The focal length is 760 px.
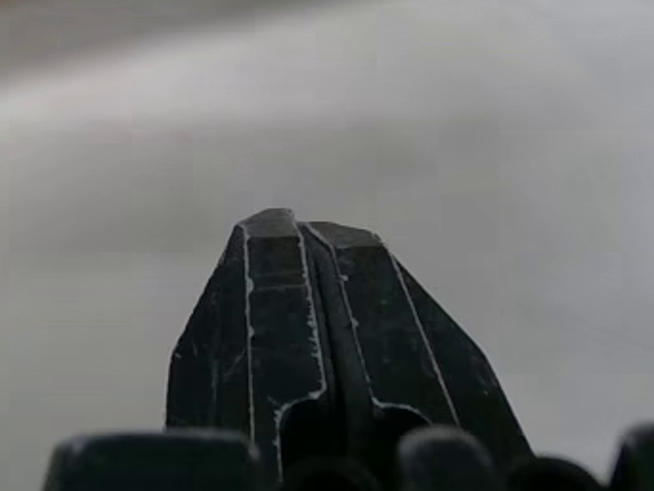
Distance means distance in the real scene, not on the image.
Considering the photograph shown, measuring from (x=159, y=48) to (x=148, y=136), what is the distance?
1.7 centimetres

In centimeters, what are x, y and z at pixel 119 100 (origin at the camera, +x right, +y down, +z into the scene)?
(-3.7, -2.6, 13.2)

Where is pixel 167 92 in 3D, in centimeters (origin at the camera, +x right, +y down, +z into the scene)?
(-2.9, -2.8, 13.5)

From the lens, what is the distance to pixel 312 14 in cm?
14.5

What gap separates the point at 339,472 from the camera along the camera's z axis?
62 millimetres

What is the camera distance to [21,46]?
13.0 centimetres

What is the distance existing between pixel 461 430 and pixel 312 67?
0.304 feet

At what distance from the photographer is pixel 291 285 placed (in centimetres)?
7.7

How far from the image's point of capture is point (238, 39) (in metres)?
0.140

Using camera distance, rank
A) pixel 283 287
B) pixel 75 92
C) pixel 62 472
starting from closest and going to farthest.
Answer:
pixel 62 472 → pixel 283 287 → pixel 75 92

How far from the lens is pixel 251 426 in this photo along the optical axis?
0.063 m

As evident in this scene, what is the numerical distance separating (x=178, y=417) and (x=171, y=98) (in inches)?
3.22

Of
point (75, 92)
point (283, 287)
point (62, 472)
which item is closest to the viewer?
point (62, 472)

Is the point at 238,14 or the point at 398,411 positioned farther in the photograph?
the point at 238,14

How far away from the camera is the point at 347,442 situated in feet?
0.227

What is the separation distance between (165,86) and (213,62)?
10mm

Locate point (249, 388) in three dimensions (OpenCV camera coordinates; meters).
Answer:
(-0.007, 0.013, 0.066)

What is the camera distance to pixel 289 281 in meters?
0.077

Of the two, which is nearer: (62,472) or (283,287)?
(62,472)

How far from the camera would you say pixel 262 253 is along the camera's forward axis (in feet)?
0.266

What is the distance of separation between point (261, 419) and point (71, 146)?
0.082 metres

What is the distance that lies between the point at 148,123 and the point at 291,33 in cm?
3.3

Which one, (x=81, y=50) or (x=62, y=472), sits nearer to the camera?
(x=62, y=472)
